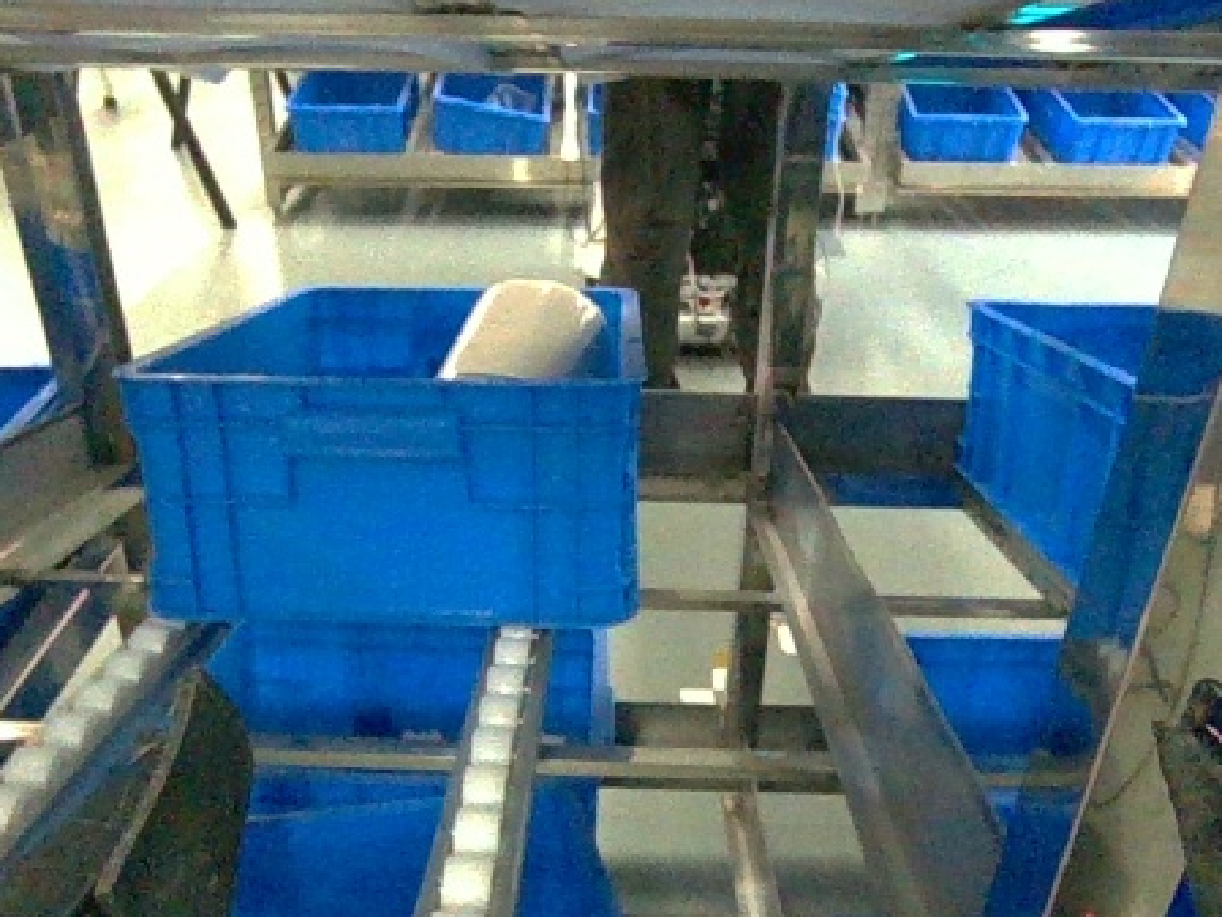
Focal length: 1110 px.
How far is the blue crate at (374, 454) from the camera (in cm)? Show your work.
Real span ≈ 29.7 cm
Opposite edges: (144, 451), (636, 459)
Span in the image = √((636 − 144)² + (459 − 451)²) = 492 px
Depth = focal length × real span ÷ span in the image = 1110 × 29.7 ÷ 492 = 67.0 cm
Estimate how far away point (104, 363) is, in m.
1.00
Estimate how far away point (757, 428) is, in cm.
104.9
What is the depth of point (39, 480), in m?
0.95
